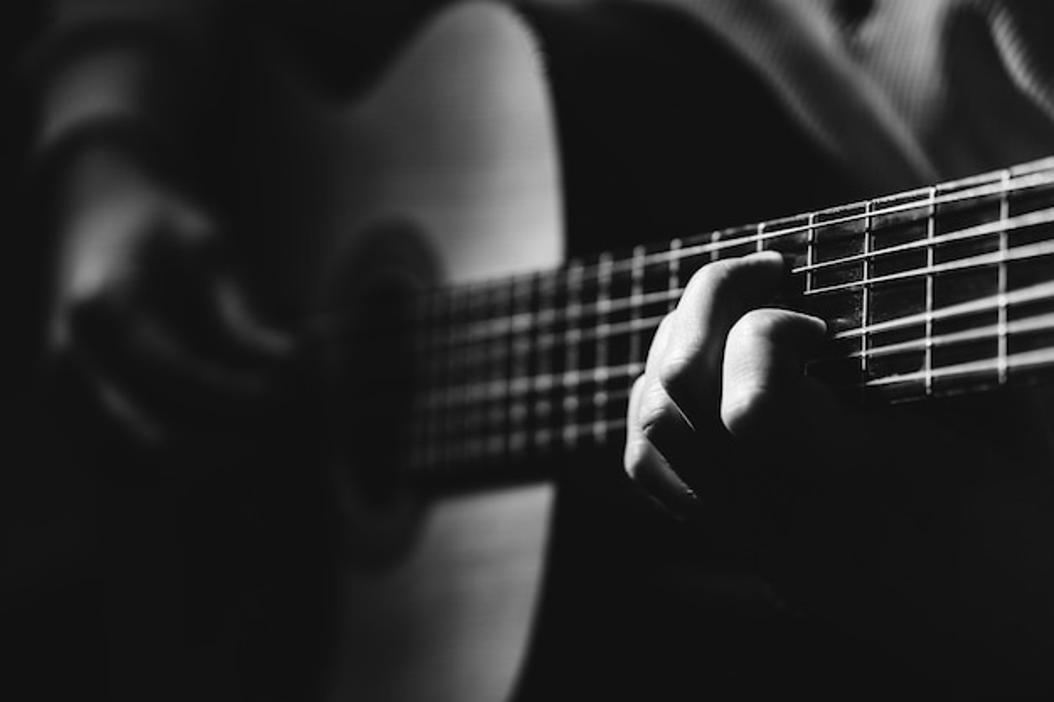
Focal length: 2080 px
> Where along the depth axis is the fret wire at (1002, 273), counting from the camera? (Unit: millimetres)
Around 435mm.
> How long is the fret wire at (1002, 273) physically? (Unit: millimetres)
Maybe 45mm.
